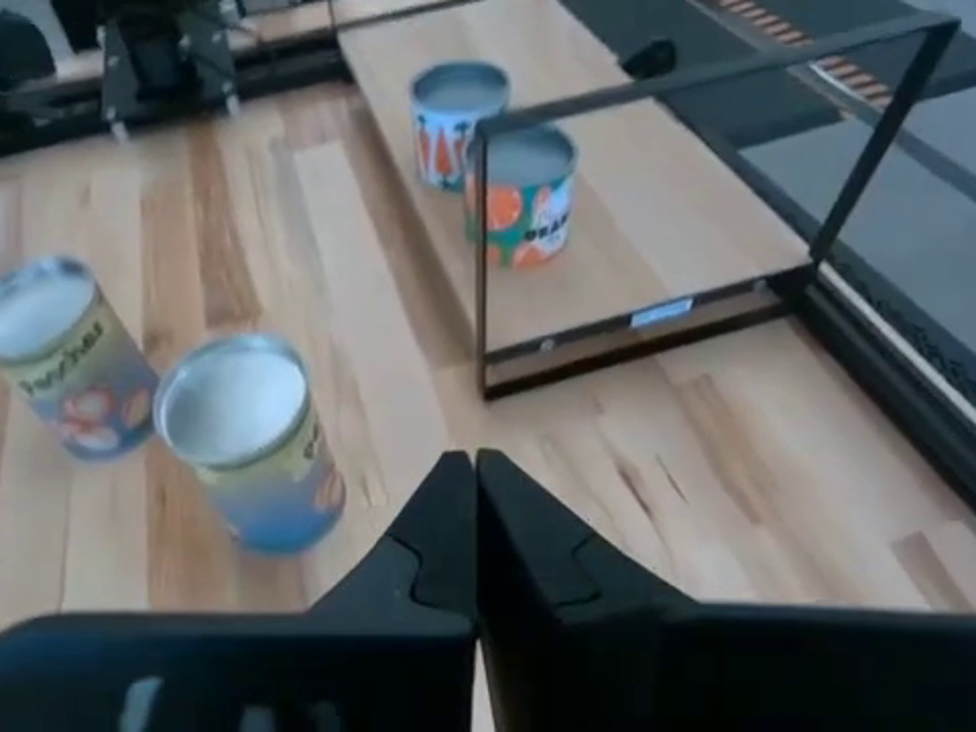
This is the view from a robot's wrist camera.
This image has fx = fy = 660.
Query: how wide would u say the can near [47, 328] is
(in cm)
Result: Approximately 6.0 centimetres.
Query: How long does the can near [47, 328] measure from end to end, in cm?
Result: Approximately 11.6 centimetres.
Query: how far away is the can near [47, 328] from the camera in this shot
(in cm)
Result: Approximately 32.6 centimetres.
